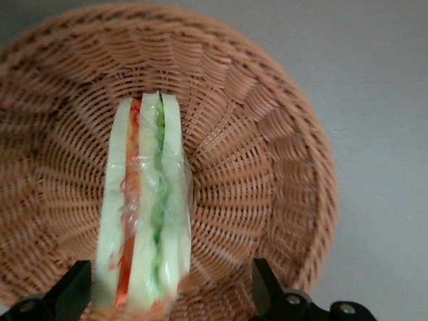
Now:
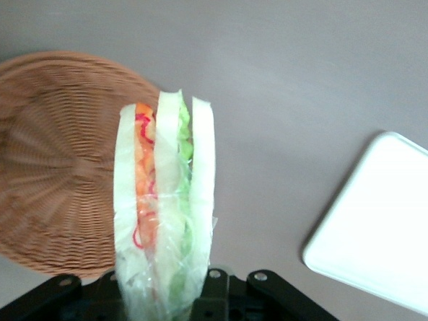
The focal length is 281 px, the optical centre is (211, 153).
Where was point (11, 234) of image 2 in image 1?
[3, 246]
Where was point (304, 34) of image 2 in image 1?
out of view
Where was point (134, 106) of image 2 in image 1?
moved
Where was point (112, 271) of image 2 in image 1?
on the gripper
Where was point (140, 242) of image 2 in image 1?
moved
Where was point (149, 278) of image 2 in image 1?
moved
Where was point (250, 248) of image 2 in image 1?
out of view
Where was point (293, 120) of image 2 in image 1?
out of view
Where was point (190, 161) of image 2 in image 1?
moved
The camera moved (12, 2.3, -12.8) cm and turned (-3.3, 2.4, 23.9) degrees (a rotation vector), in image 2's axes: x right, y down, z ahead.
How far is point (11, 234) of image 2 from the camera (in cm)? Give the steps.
In image 1: (3, 246)
Lens distortion: small
Corrected for the turn = (3, 246) rotated by (3.3, -2.4, -23.9) degrees = (43, 309)
Shift in y = 309 - 234 = 75 px
Pixels from centre = 309 - 153 = 156 px
Depth = (focal length · move down - pixels from centre · move ahead) / shift = (281 · 2.3 - 156 · (-12.8)) / 75 = (646.3 - (-1996.8)) / 75 = 2643.1 / 75 = 35.2 cm
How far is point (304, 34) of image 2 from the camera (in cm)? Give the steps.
In image 1: out of view, so can't triangulate
Depth ≈ 38.0 cm
